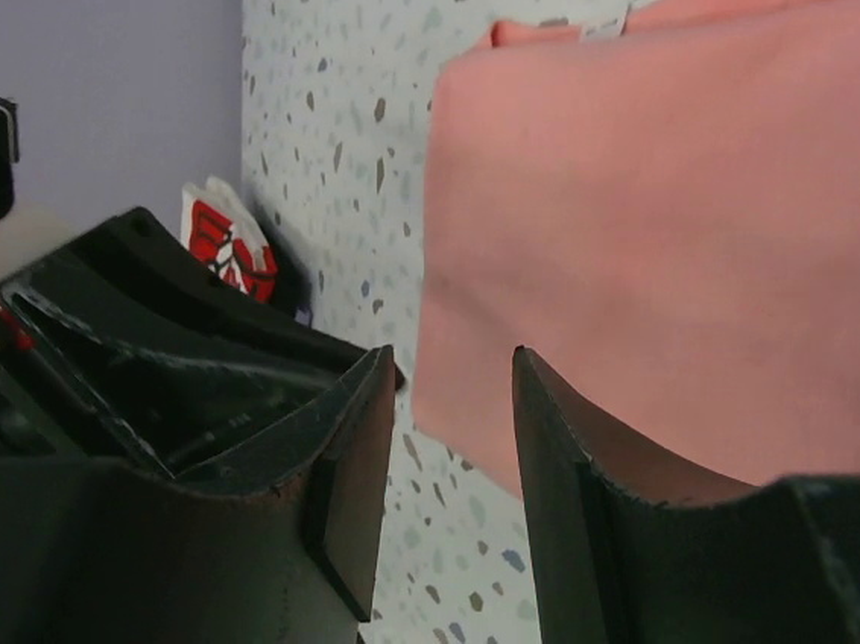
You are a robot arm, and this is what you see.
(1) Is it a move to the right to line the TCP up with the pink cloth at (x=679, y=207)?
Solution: yes
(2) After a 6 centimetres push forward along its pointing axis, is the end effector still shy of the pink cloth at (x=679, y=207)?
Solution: yes
